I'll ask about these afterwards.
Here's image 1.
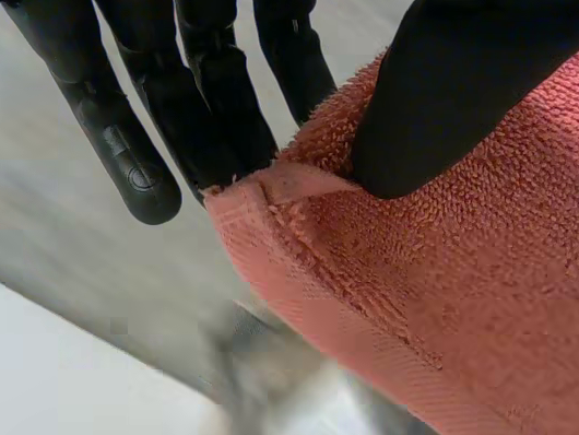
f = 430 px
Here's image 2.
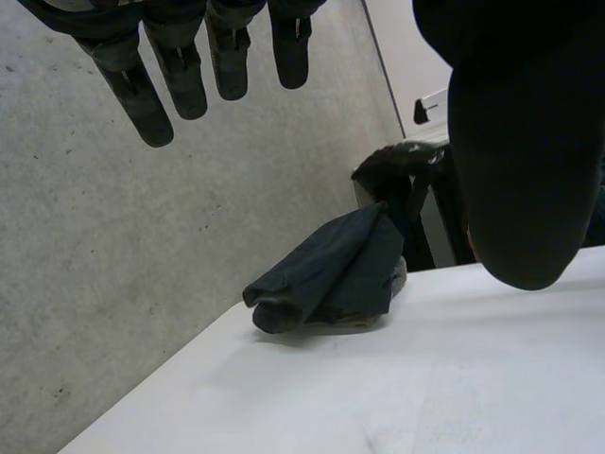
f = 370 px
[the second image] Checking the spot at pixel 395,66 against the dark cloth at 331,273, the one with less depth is the dark cloth at 331,273.
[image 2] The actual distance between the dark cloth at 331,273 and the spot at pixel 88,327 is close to 44.1 centimetres.
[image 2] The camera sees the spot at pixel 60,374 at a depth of 59.3 centimetres.
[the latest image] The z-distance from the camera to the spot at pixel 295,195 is 129.7 centimetres.
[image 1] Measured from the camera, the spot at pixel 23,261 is 53.9 centimetres away.
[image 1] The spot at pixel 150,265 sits 59.0 centimetres from the camera.
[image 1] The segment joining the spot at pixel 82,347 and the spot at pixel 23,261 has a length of 13.8 centimetres.
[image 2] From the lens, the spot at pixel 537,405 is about 33.8 centimetres away.
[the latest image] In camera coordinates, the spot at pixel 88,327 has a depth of 64.3 centimetres.
